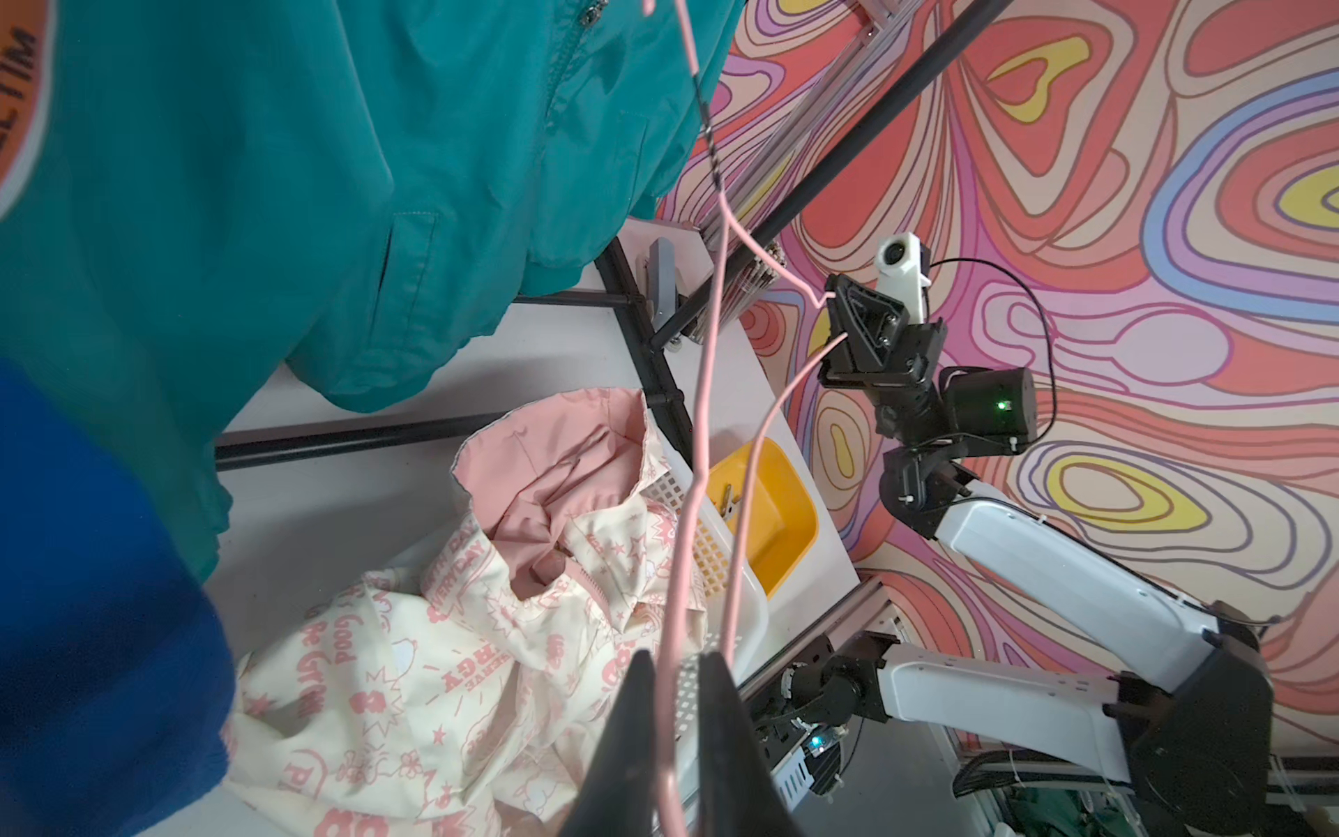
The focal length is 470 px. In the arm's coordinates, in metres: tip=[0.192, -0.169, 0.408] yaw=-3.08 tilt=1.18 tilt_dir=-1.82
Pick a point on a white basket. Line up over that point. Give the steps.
White basket: pixel (713, 542)
Where the gripper would land: (403, 730)
Error right in the image ≈ 0.275 m
Error up in the image ≈ 0.174 m
Image right, in the arm's axes = (cos(yaw), sin(yaw)) = (cos(-3.08), sin(-3.08)) = (-0.998, -0.062)
Image up, in the arm's axes = (-sin(yaw), cos(yaw)) = (0.062, -0.998)
Move = error right × image right + error up × image up = 0.275 × (-0.998, -0.062) + 0.174 × (0.062, -0.998) = (-0.264, -0.191) m
Goal = tip + move = (0.192, -0.169) + (-0.264, -0.191) = (-0.072, -0.360) m
Length of the move = √((-0.264)² + (-0.191)²) = 0.326 m
Lined up to begin with (within 0.02 m)? 0.326 ≥ 0.02, so no
